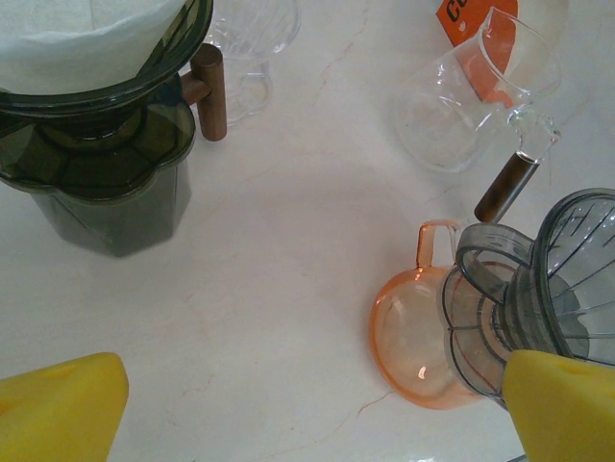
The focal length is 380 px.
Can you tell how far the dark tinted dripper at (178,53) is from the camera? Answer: Maybe 4.9 inches.
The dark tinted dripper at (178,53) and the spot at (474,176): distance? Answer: approx 12.9 inches
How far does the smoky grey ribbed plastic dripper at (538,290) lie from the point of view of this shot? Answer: It's roughly 5.7 inches from the lens.
